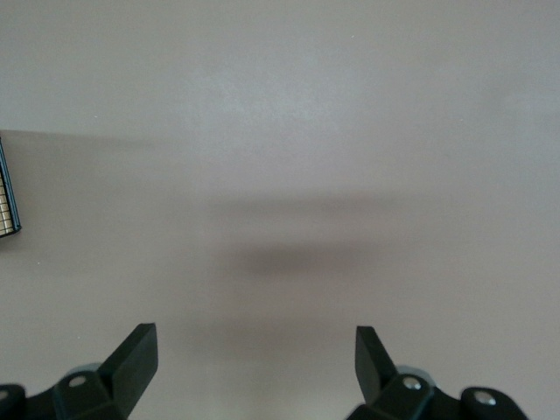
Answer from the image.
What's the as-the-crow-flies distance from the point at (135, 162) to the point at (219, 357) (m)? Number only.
0.345
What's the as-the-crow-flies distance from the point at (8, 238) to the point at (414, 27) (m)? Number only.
0.692
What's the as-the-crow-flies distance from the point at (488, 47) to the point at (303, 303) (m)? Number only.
0.467
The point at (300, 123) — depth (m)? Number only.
0.497
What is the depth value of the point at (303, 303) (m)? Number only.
0.548
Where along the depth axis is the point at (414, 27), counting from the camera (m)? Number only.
0.472
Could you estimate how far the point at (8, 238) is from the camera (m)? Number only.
0.531
